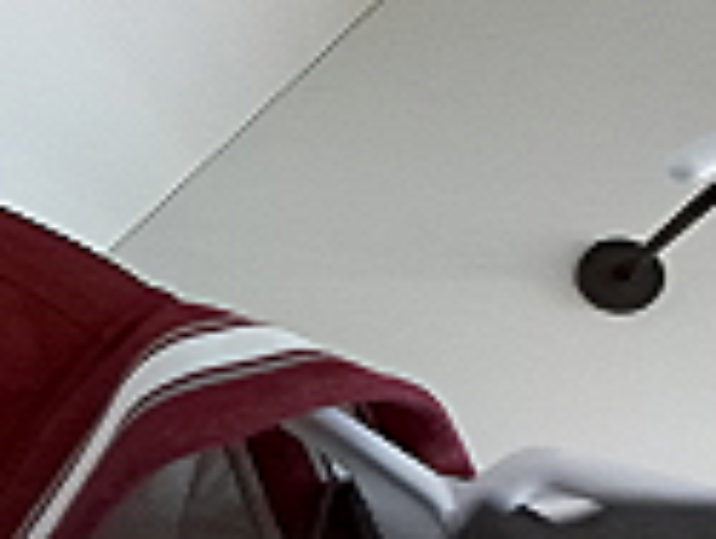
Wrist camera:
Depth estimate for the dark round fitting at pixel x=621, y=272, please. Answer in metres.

0.346

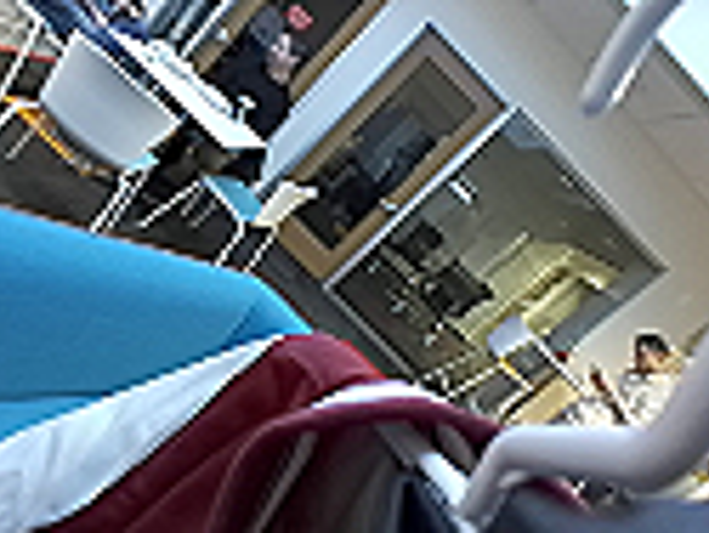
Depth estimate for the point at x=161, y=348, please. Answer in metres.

1.033

